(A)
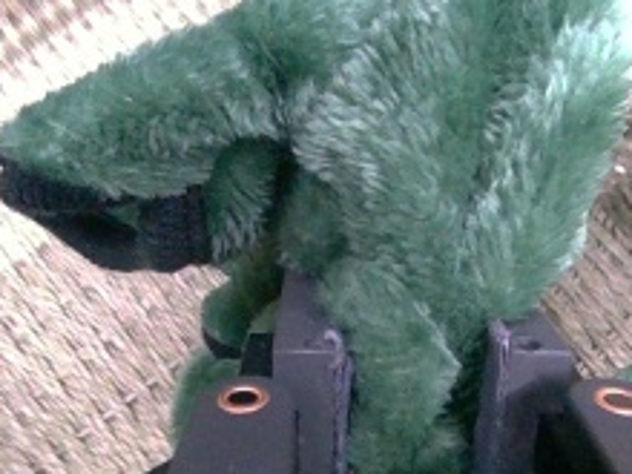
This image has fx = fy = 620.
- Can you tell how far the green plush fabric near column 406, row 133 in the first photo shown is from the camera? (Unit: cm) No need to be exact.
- Roughly 8 centimetres.
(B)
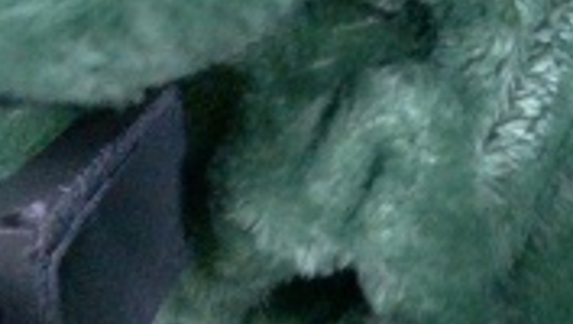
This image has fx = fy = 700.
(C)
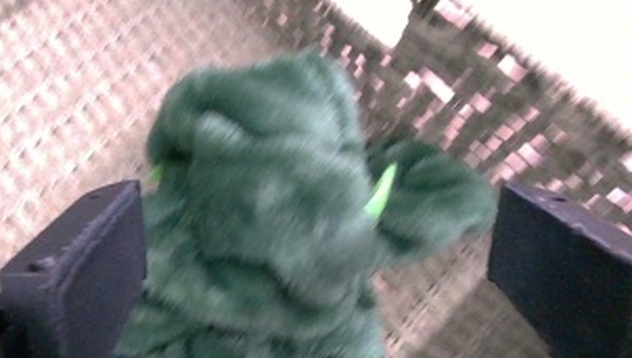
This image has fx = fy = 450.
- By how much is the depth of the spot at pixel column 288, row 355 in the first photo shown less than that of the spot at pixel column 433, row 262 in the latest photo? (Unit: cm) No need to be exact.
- 16 centimetres.
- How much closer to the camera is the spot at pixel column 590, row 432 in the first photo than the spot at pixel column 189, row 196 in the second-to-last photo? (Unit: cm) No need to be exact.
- 3 centimetres.
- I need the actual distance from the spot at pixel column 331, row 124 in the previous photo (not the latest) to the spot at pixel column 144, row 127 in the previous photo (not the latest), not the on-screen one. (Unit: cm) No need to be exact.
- Roughly 2 centimetres.
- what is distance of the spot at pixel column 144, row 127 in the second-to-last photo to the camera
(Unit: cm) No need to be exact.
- Roughly 8 centimetres.
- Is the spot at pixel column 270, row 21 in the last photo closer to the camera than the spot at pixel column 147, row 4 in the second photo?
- No.
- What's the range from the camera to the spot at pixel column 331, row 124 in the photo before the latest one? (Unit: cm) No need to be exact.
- Roughly 8 centimetres.
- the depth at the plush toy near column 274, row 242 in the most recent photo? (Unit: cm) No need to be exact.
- Roughly 16 centimetres.
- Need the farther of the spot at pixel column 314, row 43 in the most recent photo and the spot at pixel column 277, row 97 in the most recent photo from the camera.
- The spot at pixel column 314, row 43 in the most recent photo.
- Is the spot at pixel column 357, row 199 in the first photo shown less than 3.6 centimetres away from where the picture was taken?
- No.
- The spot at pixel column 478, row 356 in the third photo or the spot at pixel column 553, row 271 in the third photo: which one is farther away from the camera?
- The spot at pixel column 478, row 356 in the third photo.
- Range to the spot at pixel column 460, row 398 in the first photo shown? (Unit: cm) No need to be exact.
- Roughly 9 centimetres.
